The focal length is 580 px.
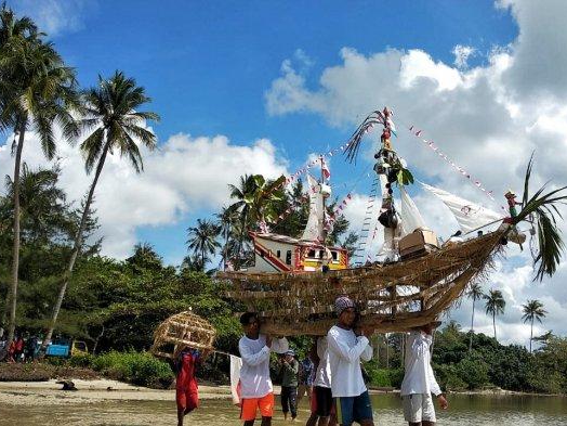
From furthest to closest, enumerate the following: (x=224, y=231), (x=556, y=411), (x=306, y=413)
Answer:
1. (x=224, y=231)
2. (x=556, y=411)
3. (x=306, y=413)

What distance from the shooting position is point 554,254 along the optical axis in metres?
9.04

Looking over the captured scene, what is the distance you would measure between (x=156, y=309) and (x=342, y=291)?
25.6 meters

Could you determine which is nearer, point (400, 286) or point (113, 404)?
point (400, 286)

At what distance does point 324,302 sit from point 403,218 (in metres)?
2.97

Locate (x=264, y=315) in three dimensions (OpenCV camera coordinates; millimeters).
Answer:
(-346, 1904, 10825)

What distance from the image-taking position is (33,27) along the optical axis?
28.8 metres

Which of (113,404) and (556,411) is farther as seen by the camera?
(556,411)

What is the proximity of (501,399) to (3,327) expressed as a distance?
33.1m

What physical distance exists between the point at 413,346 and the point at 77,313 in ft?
82.0

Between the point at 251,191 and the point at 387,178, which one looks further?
the point at 251,191

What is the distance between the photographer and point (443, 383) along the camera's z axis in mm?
53212

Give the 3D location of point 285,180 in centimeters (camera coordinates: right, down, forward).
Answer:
(4, -76, 1372)

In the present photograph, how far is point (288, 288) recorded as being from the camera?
10.6 metres

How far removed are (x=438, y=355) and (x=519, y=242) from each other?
57.5m

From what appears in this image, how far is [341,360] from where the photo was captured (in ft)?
19.5

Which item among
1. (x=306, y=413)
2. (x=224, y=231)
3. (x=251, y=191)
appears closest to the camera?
(x=306, y=413)

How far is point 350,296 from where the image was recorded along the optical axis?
972 cm

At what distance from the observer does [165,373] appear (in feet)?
92.0

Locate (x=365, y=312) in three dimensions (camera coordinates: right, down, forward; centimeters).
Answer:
(135, 164, 955)

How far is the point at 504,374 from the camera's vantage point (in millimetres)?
61673

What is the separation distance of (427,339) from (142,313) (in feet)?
91.4

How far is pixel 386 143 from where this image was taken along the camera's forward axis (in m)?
12.8
